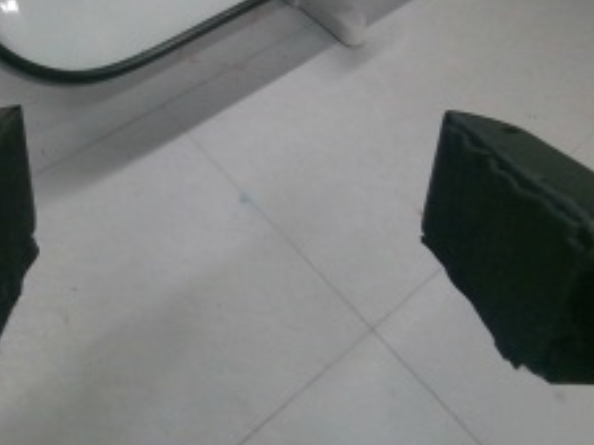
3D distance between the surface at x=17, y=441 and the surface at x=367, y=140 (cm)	13.0
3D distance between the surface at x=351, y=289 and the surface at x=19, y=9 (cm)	11.1
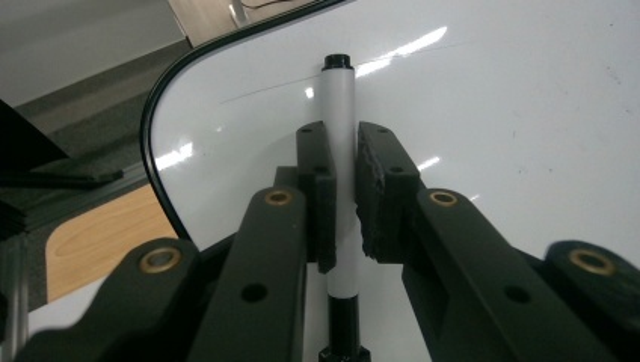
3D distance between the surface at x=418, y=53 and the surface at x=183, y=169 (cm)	8.8
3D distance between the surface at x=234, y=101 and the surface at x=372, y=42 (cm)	5.0
